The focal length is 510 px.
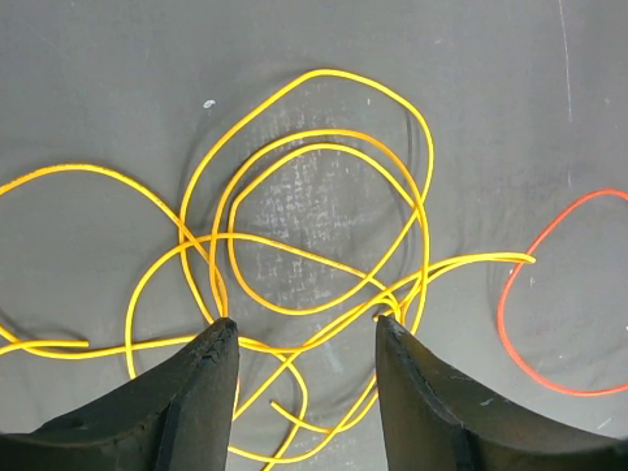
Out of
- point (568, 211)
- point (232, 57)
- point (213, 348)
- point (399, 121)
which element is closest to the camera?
point (213, 348)

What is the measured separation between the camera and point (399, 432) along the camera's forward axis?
0.106m

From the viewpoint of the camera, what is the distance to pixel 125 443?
59mm

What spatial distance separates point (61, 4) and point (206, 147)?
60 millimetres

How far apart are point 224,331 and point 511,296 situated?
0.598 feet

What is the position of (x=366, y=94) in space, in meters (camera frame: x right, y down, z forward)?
(0.020, -0.055, 0.202)

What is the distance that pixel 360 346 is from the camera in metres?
0.228

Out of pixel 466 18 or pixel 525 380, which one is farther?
pixel 525 380

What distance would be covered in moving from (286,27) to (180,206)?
0.074 m

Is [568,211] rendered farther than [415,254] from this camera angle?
Yes

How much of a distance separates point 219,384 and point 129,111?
3.93 inches

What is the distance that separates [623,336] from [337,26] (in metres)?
0.255

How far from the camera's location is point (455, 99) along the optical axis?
220mm

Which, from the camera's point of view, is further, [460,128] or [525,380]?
[525,380]

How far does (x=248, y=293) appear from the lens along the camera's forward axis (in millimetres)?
194

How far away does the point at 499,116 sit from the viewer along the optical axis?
0.760 feet

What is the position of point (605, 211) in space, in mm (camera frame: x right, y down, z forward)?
(156, -13, 275)

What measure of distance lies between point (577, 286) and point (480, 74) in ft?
0.444

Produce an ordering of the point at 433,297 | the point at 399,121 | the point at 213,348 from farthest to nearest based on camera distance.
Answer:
the point at 433,297
the point at 399,121
the point at 213,348

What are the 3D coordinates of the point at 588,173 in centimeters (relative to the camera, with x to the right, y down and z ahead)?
(14.0, -3.1, 26.3)

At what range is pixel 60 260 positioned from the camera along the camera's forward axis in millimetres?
168

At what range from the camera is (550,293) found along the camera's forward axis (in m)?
0.273

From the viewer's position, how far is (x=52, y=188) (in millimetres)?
163
